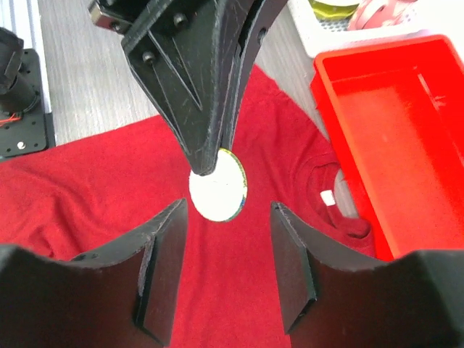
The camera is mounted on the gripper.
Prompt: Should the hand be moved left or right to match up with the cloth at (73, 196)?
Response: left

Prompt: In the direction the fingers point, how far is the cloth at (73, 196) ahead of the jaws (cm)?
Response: 17.2

